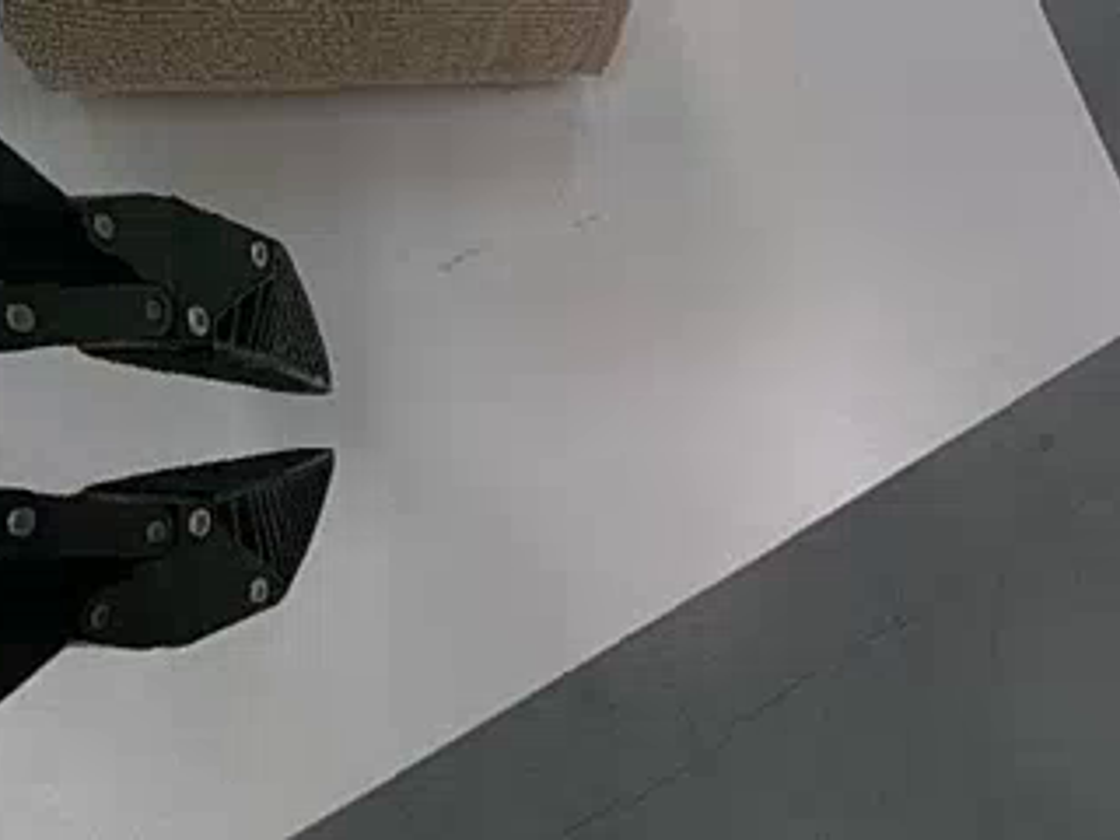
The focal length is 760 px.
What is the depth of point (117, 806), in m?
0.20
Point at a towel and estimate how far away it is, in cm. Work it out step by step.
Position in the image: (316, 40)
Edge pixels: (15, 47), (614, 47)
Apparent size = 614 - 15 = 599 px
Physical size ≈ 16.9 cm
Distance from the camera = focal length · physical size / apparent size = 760 · 16.9 / 599 = 21.4 cm
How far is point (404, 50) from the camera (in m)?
0.23
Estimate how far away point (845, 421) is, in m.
0.30
